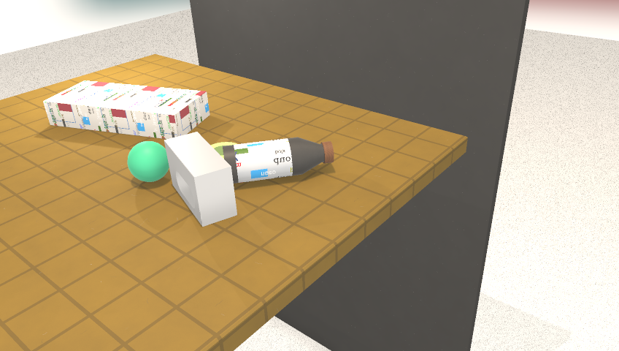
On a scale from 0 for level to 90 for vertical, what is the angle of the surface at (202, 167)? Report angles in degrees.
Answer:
about 0°
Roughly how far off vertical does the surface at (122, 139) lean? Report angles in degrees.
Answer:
about 90°
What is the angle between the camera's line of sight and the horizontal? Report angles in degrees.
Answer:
about 30°
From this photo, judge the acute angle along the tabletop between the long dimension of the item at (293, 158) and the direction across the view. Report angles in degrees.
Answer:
about 11°
